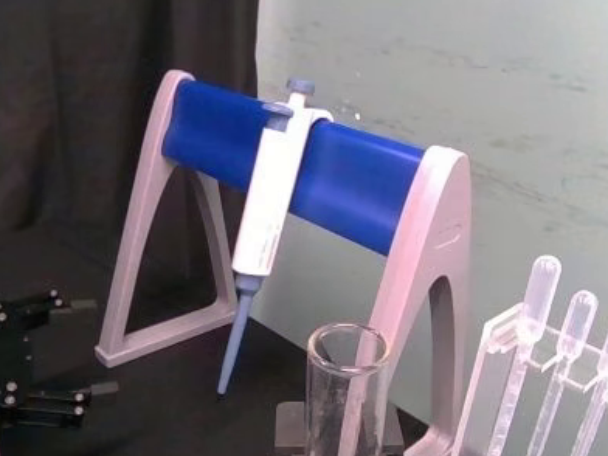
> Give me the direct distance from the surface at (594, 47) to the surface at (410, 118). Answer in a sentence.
The segment joining the surface at (594, 47) and the surface at (410, 118) has a length of 9.6 inches.
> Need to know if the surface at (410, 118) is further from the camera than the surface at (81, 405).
Yes
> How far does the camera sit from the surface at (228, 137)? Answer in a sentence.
Measured from the camera, the surface at (228, 137) is 19.0 inches away.
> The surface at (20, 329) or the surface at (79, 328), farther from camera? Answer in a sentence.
Of the surface at (20, 329) and the surface at (79, 328), the more remote from the camera is the surface at (79, 328).
